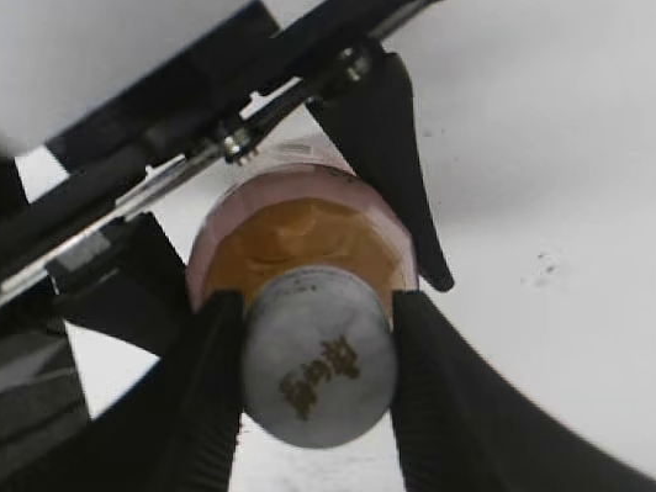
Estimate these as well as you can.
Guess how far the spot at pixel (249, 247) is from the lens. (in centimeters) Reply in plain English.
The camera is 14.0 cm from the spot at pixel (249, 247).

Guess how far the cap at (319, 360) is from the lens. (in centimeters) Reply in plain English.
10.5 cm.

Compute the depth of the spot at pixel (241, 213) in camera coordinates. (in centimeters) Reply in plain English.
I'd say 14.6 cm.

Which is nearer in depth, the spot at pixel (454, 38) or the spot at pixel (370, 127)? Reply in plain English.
It looks like the spot at pixel (370, 127) is nearer.

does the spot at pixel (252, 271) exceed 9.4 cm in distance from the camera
yes

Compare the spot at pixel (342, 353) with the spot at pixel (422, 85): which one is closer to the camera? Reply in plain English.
Should be the spot at pixel (342, 353).

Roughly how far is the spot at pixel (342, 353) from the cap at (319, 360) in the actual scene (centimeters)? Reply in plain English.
I'd say 0.4 cm.

